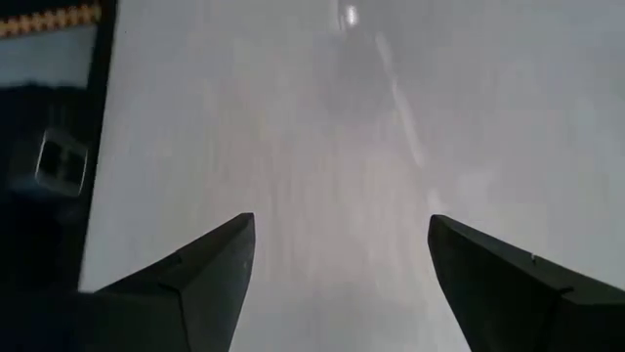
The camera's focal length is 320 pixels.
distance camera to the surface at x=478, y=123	0.289 m
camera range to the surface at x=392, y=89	0.313 m
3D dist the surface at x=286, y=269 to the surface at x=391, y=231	0.091 m
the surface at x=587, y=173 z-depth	0.261 m
